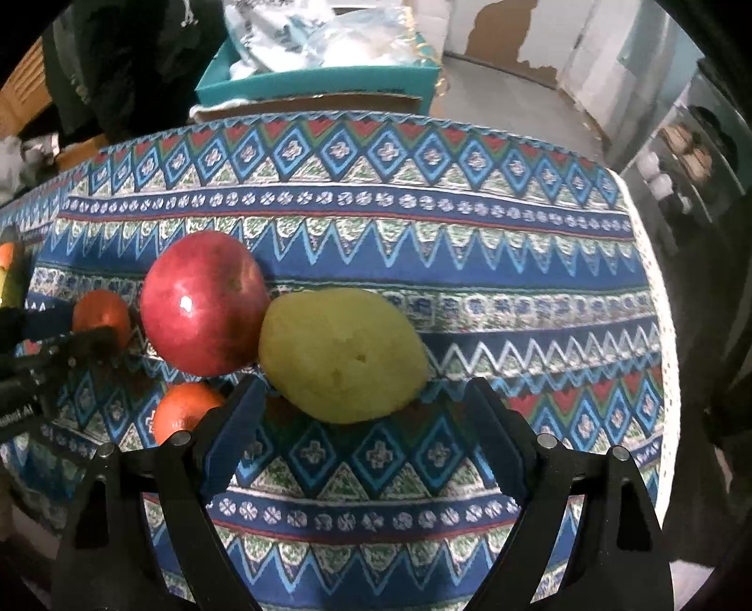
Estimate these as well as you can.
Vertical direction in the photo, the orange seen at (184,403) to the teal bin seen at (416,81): up.
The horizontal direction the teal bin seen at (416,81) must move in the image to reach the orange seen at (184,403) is left.
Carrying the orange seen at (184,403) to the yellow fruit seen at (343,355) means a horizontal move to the right in the frame.
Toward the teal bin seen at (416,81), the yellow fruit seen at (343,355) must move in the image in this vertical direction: up.
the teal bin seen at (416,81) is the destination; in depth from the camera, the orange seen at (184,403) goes farther
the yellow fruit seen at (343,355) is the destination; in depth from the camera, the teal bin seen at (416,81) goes closer
